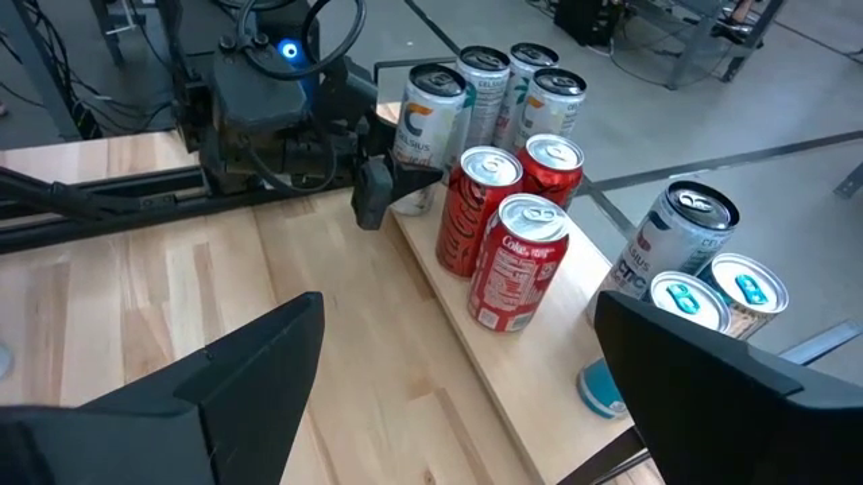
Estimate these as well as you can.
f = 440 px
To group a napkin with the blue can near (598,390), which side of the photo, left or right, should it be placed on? Right
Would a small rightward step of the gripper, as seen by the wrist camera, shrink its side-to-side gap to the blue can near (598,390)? Yes
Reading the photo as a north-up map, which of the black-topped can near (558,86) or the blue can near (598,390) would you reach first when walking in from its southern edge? The blue can
